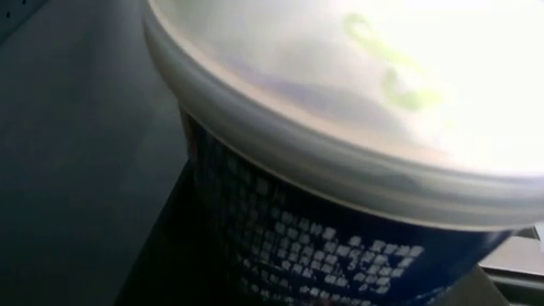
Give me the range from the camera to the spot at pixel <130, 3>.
Approx. 37.2 cm
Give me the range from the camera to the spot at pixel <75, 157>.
Approx. 24.5 cm
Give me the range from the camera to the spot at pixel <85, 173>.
Approx. 23.9 cm
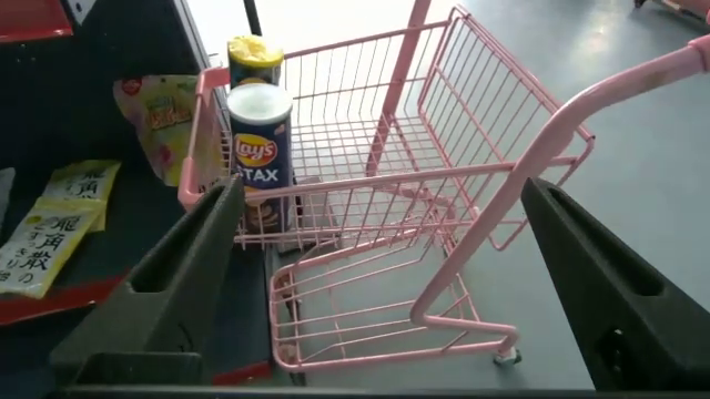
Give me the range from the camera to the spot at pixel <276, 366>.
Approx. 90.9 cm
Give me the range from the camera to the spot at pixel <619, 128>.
Approx. 168.0 cm
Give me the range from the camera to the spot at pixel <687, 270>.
Approx. 120.4 cm
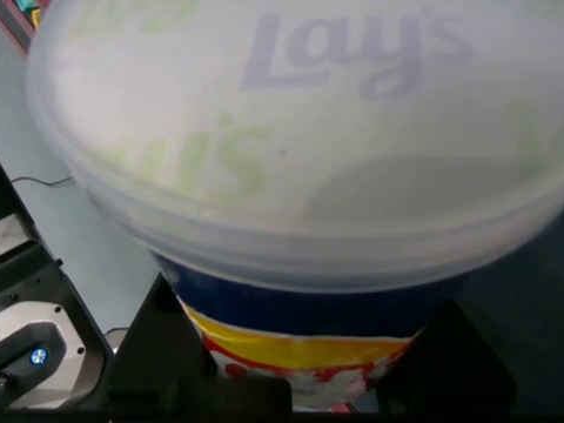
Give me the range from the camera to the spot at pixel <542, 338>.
Approx. 23.6 cm
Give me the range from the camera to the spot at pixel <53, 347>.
Approx. 40.9 cm
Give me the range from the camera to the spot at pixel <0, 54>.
Approx. 171.6 cm
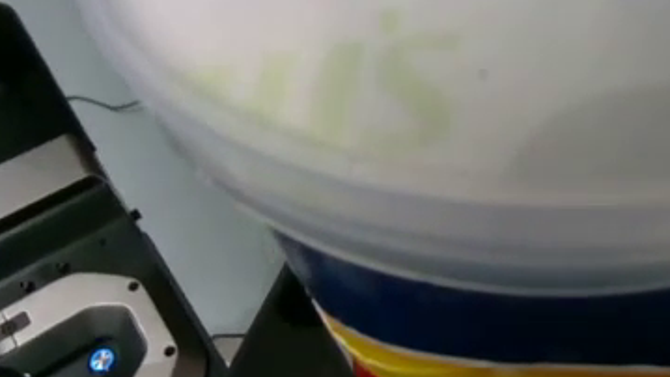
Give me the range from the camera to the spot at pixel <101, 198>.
Approx. 51.4 cm
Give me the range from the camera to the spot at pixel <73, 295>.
Approx. 47.0 cm
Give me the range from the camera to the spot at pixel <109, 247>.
Approx. 49.4 cm
